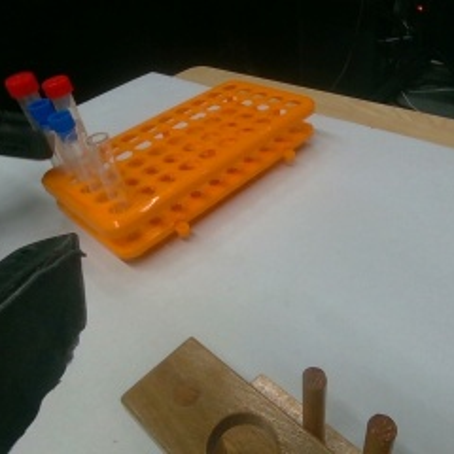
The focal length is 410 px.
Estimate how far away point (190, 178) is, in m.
0.325
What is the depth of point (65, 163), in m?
0.342
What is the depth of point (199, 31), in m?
1.609
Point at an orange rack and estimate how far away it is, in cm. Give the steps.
Position in the image: (210, 144)
Endpoints: (78, 222), (313, 104)
Size in pixels = sqrt((313 - 78)**2 + (222 - 104)**2) = 263 px
Actual size ~ 24.0 cm
Distance = focal length * actual size / size in pixels = 410 * 24.0 / 263 = 37.4 cm
